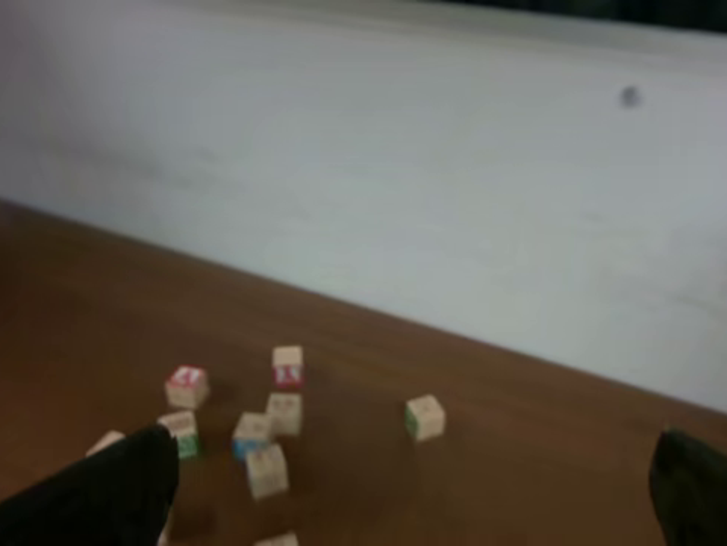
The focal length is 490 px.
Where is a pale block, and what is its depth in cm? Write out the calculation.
Location: (424, 410)
Edge pixels: (419, 397), (430, 436)
Size in pixels = √((430 - 419)² + (436 - 397)²) = 41 px
Real size ≈ 4.1 cm
Distance from the camera = focal length · real size / size in pixels = 490 · 4.1 / 41 = 49.0 cm
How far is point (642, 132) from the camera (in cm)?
48.8
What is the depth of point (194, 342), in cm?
60.5
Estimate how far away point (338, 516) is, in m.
0.428
